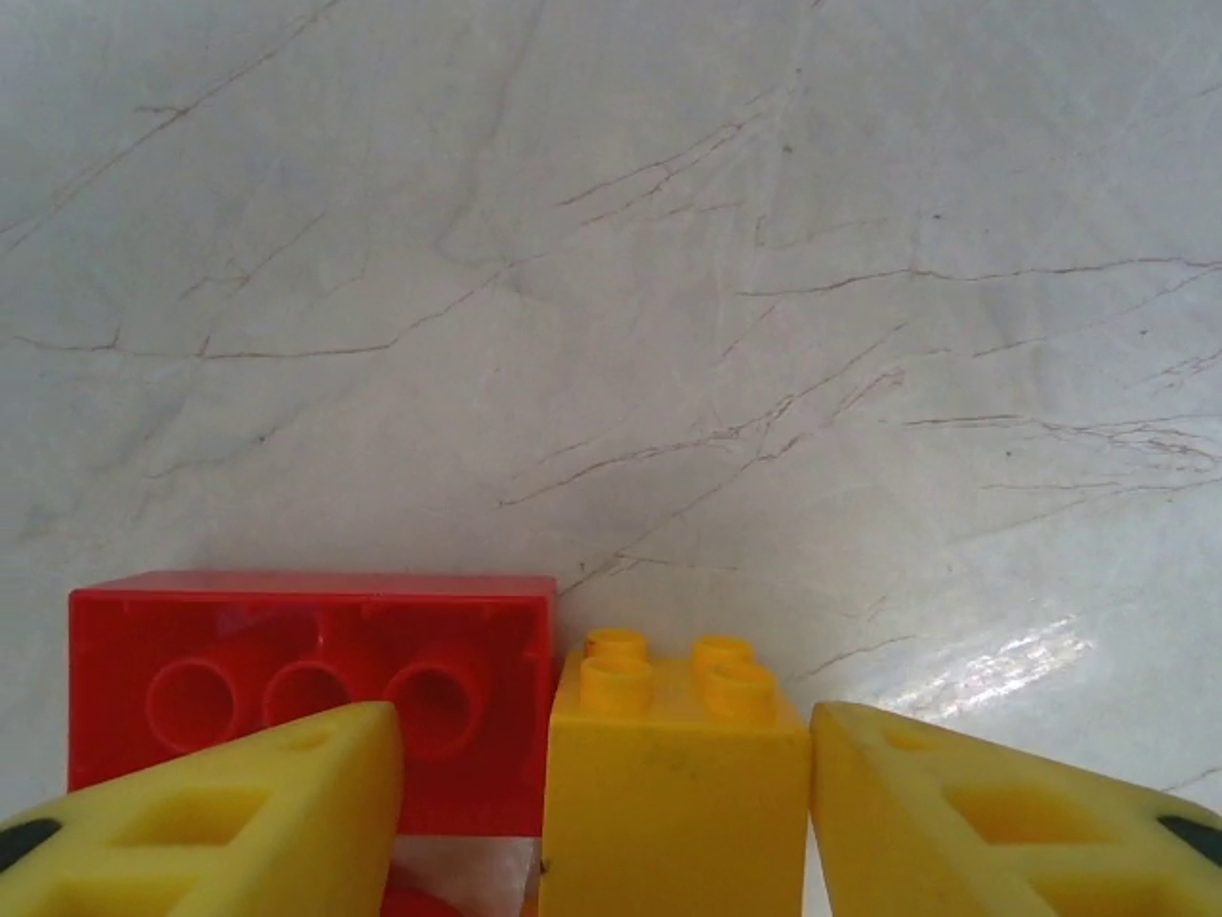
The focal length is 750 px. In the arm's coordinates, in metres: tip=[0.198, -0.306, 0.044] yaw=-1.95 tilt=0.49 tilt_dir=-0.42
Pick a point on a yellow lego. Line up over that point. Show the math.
Yellow lego: at (673, 784)
Where the gripper would land: (606, 744)
Gap right in the picture ≈ 0.007 m
Gap up in the picture ≈ -0.002 m
Picture right, in the arm's axes = (cos(yaw), sin(yaw)) = (cos(-1.95), sin(-1.95)) = (-0.370, -0.929)
Picture up, in the arm's axes = (-sin(yaw), cos(yaw)) = (0.929, -0.370)
Move = gap right × picture right + gap up × picture up = 0.007 × (-0.370, -0.929) + (-0.002) × (0.929, -0.370) = (-0.004, -0.006) m
Goal = tip + move = (0.198, -0.306) + (-0.004, -0.006) = (0.194, -0.312) m
Length of the move = √((-0.004)² + (-0.006)²) = 0.007 m
Lined up before the move (within 0.02 m)? 0.007 < 0.02, so yes
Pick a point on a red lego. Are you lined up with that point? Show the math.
Red lego: at (316, 677)
Where the gripper would land: (606, 744)
Gap right in the picture ≈ -0.039 m
Gap up in the picture ≈ 0.007 m
Picture right, in the arm's axes = (cos(yaw), sin(yaw)) = (cos(-1.95), sin(-1.95)) = (-0.370, -0.929)
Picture up, in the arm's axes = (-sin(yaw), cos(yaw)) = (0.929, -0.370)
Move = gap right × picture right + gap up × picture up = -0.039 × (-0.370, -0.929) + 0.007 × (0.929, -0.370) = (0.021, 0.034) m
Goal = tip + move = (0.198, -0.306) + (0.021, 0.034) = (0.219, -0.272) m
Length of the move = √(0.021² + 0.034²) = 0.040 m
Lined up (within 0.02 m)? 0.040 ≥ 0.02, so no
